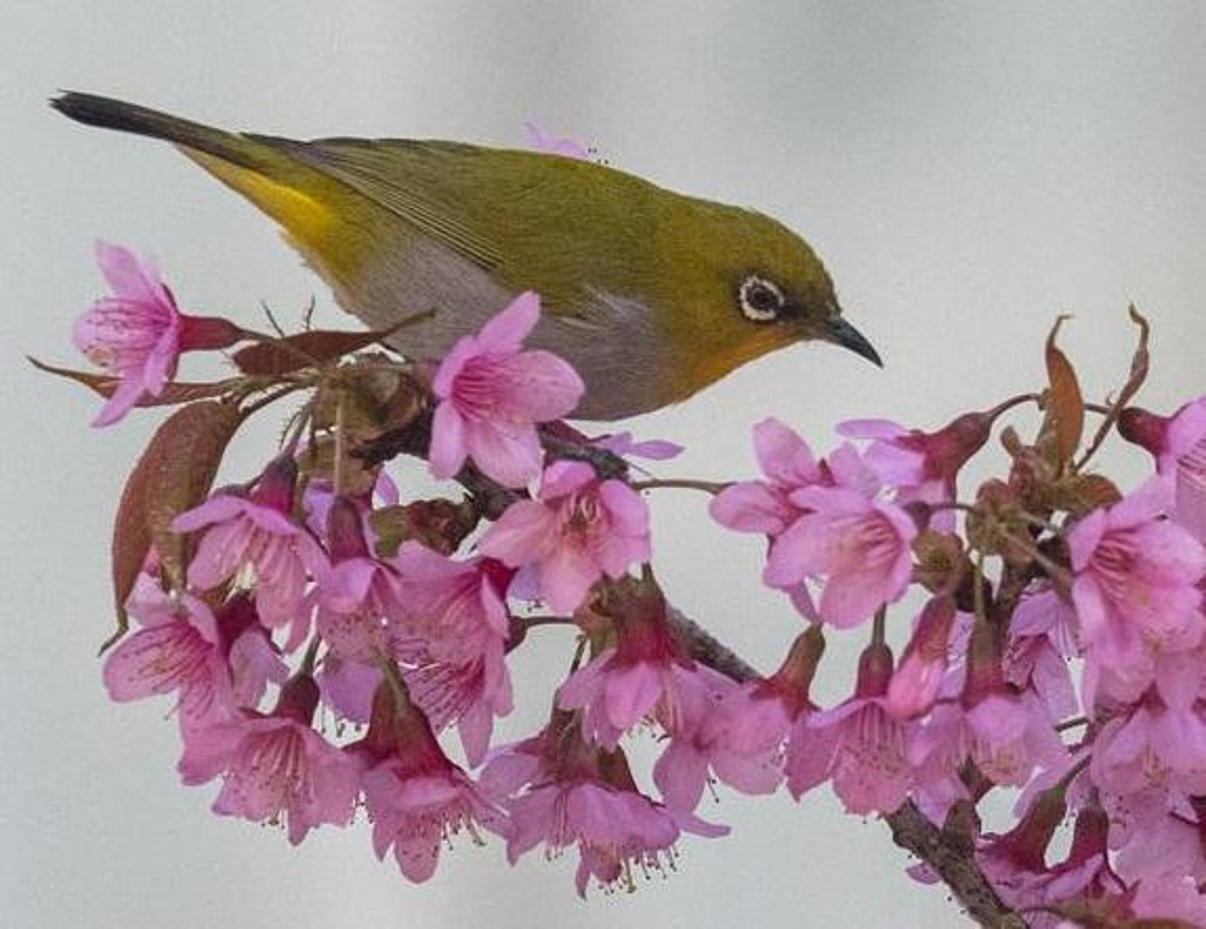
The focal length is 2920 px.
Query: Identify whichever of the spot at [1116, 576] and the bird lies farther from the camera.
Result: The bird
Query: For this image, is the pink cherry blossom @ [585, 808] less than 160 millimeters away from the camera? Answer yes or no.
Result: No
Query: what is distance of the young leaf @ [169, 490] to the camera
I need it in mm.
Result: About 321 millimeters
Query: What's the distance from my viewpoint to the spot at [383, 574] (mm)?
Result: About 321 millimeters
